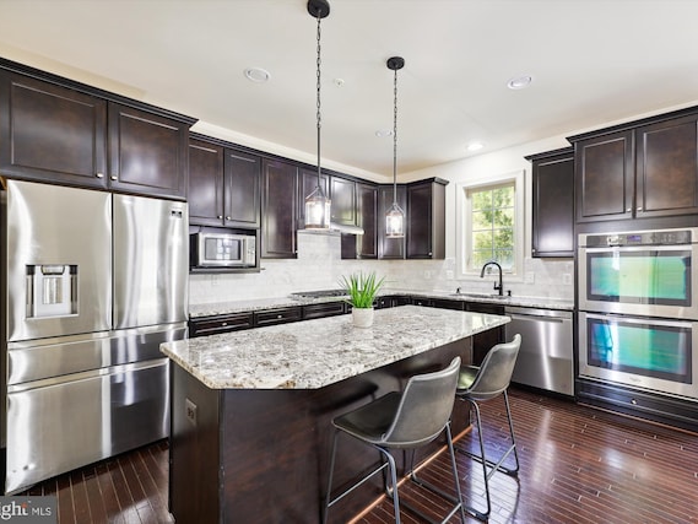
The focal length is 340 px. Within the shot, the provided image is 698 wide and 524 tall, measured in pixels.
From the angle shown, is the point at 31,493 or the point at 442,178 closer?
the point at 31,493

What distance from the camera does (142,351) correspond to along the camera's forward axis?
2526 mm

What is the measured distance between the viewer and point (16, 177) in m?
2.11

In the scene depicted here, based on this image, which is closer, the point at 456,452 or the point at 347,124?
the point at 456,452

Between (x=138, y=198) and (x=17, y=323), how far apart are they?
40.5 inches

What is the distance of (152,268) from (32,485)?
145 cm

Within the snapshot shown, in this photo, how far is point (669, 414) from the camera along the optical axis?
268 cm

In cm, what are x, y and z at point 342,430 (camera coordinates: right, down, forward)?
(-2, 76, 152)

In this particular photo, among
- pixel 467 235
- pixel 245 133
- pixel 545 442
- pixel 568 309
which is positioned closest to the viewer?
pixel 545 442

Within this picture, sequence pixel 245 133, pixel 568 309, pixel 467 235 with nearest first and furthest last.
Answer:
pixel 568 309
pixel 245 133
pixel 467 235

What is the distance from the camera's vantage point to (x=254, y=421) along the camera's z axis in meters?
1.41

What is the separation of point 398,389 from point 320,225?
1104mm

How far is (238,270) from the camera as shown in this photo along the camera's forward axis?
11.7ft

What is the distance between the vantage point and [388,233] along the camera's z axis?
256 cm

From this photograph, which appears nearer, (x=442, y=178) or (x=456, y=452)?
(x=456, y=452)

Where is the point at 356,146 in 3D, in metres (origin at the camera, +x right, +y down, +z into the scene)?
(0.11, -1.46, 4.26)

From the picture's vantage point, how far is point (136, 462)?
95.2 inches

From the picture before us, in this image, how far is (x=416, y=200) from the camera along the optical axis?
486 cm

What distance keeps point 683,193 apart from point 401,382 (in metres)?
2.79

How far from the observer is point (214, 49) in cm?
234

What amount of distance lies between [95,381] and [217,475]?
5.11 feet

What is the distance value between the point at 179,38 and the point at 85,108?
0.80 meters

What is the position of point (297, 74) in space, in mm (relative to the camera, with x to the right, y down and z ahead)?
(-389, -1449, 2622)
